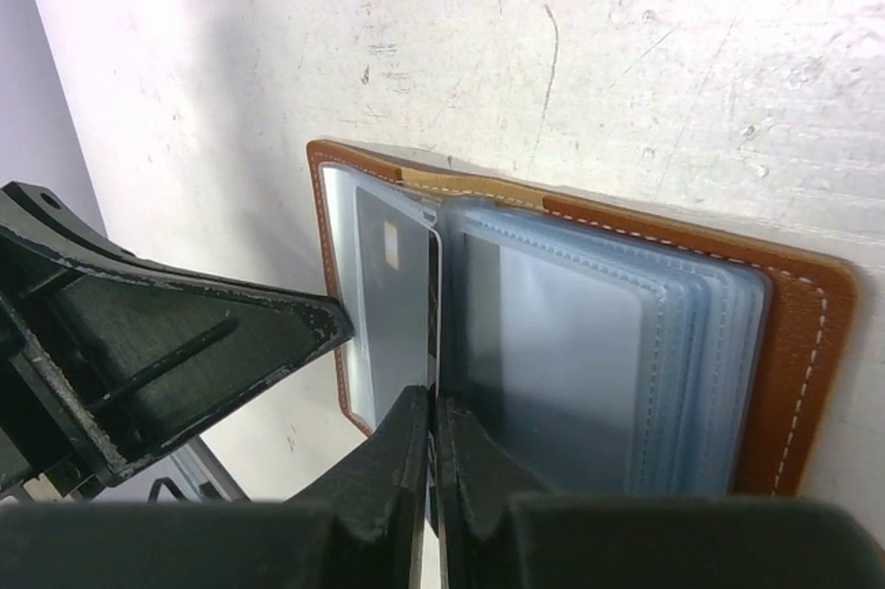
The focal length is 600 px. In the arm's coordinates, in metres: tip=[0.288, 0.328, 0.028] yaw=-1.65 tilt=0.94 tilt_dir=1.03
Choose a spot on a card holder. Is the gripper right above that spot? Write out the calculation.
Card holder: pixel (804, 280)
Going straight down, the gripper lands at: (486, 374)
Offset right in the image ≈ 0.069 m
Offset up in the image ≈ 0.053 m
Image right, in the arm's axes = (cos(yaw), sin(yaw)) = (cos(-1.65), sin(-1.65)) = (-0.079, -0.997)
Image up, in the arm's axes = (-sin(yaw), cos(yaw)) = (0.997, -0.079)
Move = offset right * image right + offset up * image up = 0.069 * (-0.079, -0.997) + 0.053 * (0.997, -0.079) = (0.047, -0.073) m
Goal = tip + move = (0.288, 0.328) + (0.047, -0.073) = (0.335, 0.255) m
Distance to move = sqrt(0.047^2 + (-0.073)^2) = 0.087 m
Lined up (within 0.02 m)? 0.087 >= 0.02, so no
